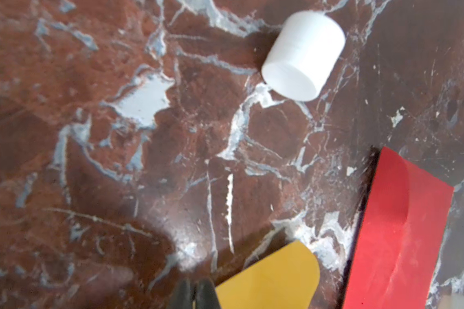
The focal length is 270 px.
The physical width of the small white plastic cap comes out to 23mm.
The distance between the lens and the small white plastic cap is 96mm.
